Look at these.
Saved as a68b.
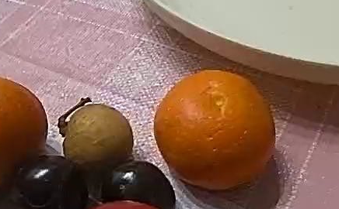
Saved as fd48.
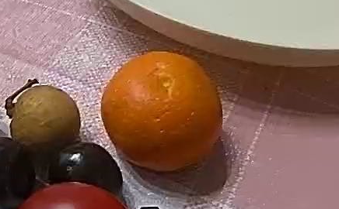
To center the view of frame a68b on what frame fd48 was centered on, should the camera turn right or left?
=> right
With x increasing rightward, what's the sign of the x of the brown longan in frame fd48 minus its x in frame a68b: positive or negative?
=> negative
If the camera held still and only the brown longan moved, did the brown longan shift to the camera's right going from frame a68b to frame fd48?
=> no
